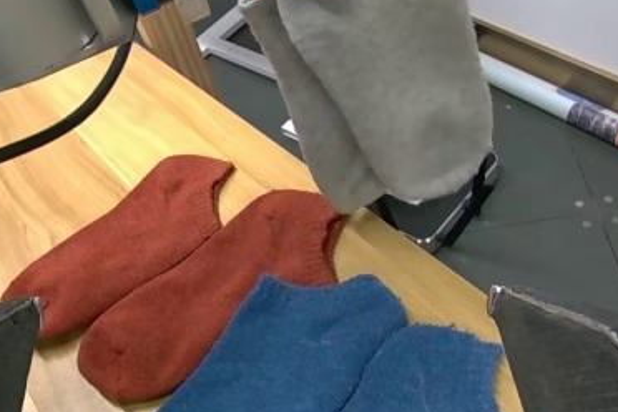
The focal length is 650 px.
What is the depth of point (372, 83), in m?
0.319
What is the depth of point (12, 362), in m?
0.091
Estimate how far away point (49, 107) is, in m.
0.616
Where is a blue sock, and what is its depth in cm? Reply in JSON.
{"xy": [284, 367], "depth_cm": 34.8}
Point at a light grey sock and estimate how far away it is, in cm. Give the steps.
Pixel: (384, 39)
Opposite edges: (308, 69), (473, 39)
Apparent size = √((473 - 308)² + (69 - 39)²) = 168 px
True size ≈ 8.4 cm
Depth = focal length × true size / apparent size = 650 × 8.4 / 168 = 32.5 cm
